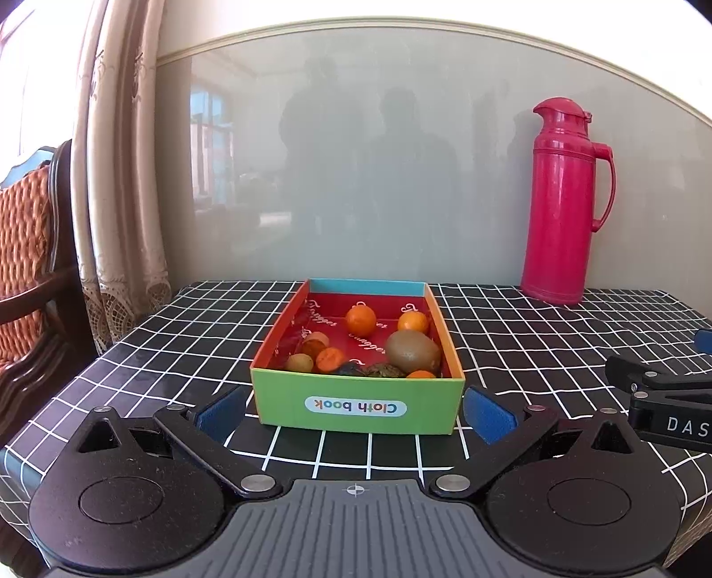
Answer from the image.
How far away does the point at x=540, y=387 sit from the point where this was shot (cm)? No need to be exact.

About 31cm.

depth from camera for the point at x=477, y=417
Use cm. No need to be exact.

About 12cm.

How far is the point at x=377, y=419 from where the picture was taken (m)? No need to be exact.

About 0.25m.

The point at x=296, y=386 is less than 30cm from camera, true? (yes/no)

Yes.

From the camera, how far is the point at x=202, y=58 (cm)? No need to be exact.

About 51cm.

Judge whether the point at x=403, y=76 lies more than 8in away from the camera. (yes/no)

Yes.

